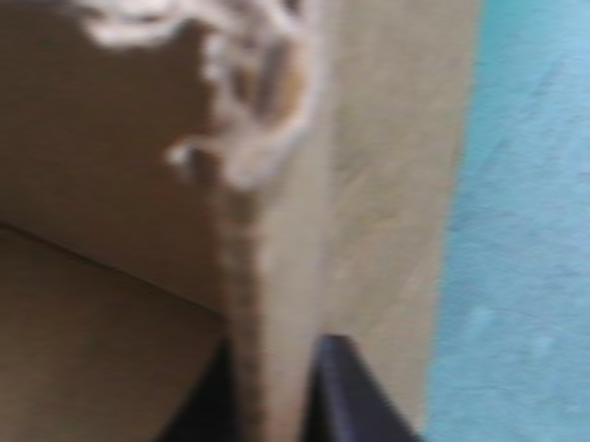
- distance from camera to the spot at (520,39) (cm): 36
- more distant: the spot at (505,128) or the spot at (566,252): spot at (505,128)
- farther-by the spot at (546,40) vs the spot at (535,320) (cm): 9
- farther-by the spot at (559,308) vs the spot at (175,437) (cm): 18
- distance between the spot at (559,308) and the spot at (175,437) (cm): 21
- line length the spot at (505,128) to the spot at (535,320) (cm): 10
